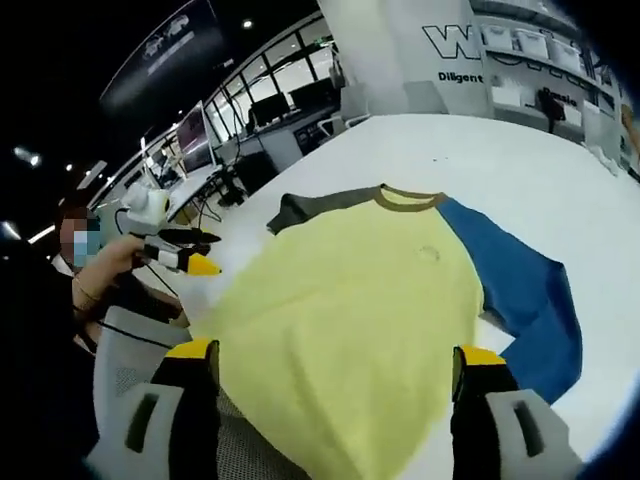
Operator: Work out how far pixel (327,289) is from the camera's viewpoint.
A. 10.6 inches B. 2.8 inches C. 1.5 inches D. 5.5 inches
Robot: A
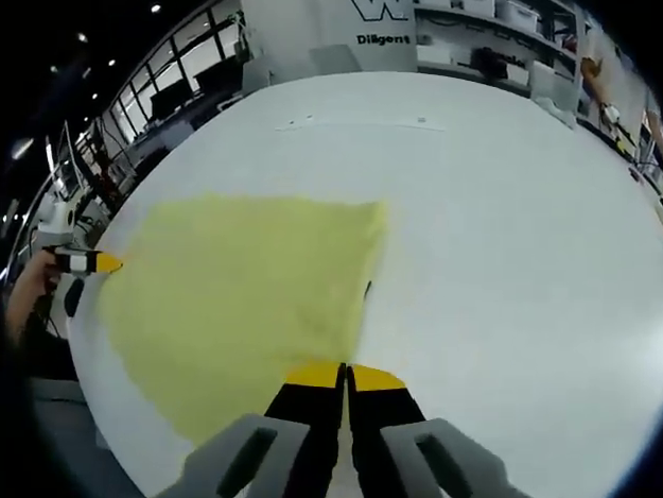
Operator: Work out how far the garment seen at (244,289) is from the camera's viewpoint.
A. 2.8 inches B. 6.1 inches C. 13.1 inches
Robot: B
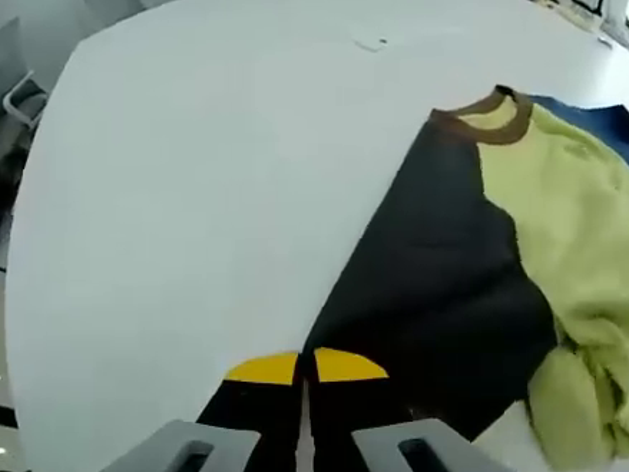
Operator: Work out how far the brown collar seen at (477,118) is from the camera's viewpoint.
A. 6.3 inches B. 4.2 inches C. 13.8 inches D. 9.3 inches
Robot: D
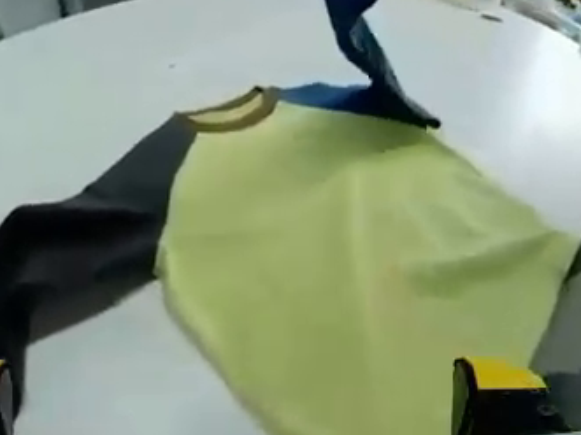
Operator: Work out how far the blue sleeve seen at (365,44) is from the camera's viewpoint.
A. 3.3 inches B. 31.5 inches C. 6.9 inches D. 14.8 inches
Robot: D
